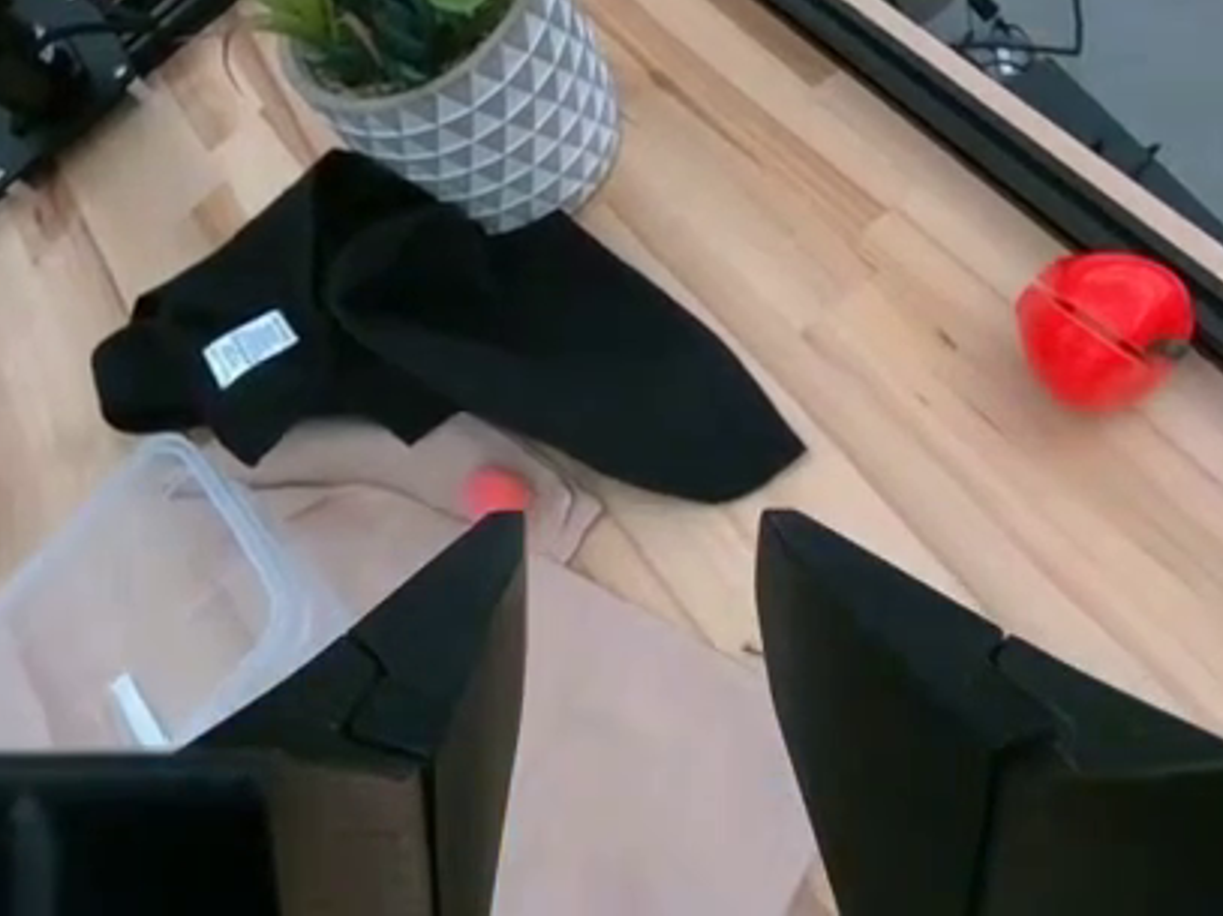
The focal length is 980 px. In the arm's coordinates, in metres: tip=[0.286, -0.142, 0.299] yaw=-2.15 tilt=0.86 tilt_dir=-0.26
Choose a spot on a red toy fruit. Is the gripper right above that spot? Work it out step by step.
Red toy fruit: pixel (1107, 304)
Going straight down, the gripper lands at: (872, 752)
Error right in the image ≈ 0.107 m
Error up in the image ≈ 0.149 m
Image right, in the arm's axes = (cos(yaw), sin(yaw)) = (cos(-2.15), sin(-2.15)) = (-0.547, -0.837)
Image up, in the arm's axes = (-sin(yaw), cos(yaw)) = (0.837, -0.547)
Move = error right × image right + error up × image up = 0.107 × (-0.547, -0.837) + 0.149 × (0.837, -0.547) = (0.066, -0.171) m
Goal = tip + move = (0.286, -0.142) + (0.066, -0.171) = (0.352, -0.313) m
Length of the move = √(0.066² + (-0.171)²) = 0.183 m
Lined up (within 0.02 m)? 0.183 ≥ 0.02, so no
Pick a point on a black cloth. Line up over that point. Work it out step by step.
Black cloth: pixel (506, 328)
Going straight down, the gripper lands at: (872, 752)
Error right in the image ≈ -0.142 m
Error up in the image ≈ 0.192 m
Image right, in the arm's axes = (cos(yaw), sin(yaw)) = (cos(-2.15), sin(-2.15)) = (-0.547, -0.837)
Image up, in the arm's axes = (-sin(yaw), cos(yaw)) = (0.837, -0.547)
Move = error right × image right + error up × image up = -0.142 × (-0.547, -0.837) + 0.192 × (0.837, -0.547) = (0.238, 0.014) m
Goal = tip + move = (0.286, -0.142) + (0.238, 0.014) = (0.524, -0.128) m
Length of the move = √(0.238² + 0.014²) = 0.238 m
Already lined up (within 0.02 m)? 0.238 ≥ 0.02, so no
